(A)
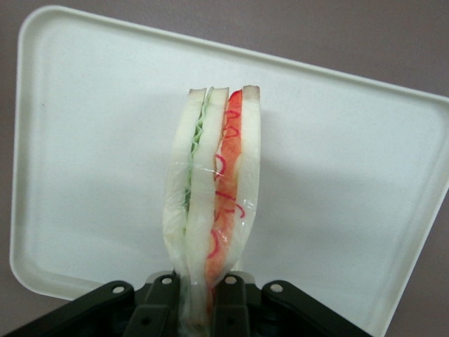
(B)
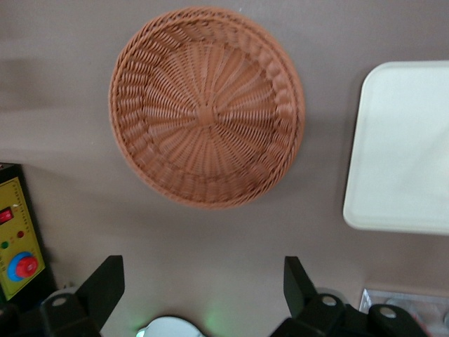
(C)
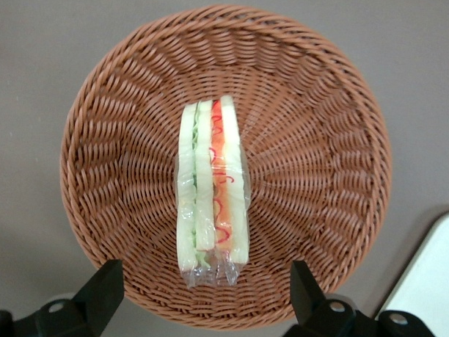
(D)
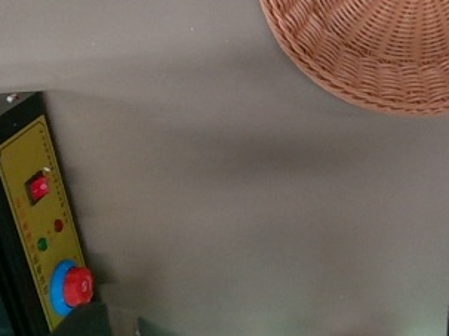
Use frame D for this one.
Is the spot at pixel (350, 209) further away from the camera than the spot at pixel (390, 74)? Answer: yes
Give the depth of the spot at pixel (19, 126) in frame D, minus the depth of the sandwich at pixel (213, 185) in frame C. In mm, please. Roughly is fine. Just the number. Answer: 389
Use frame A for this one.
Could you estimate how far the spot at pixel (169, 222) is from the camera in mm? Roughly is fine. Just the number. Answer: 127
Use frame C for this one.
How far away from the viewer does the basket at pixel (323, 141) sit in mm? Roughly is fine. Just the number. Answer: 283
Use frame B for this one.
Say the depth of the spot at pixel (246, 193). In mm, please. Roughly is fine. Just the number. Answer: 436
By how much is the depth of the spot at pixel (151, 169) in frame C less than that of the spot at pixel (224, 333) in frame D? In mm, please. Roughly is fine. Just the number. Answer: 453
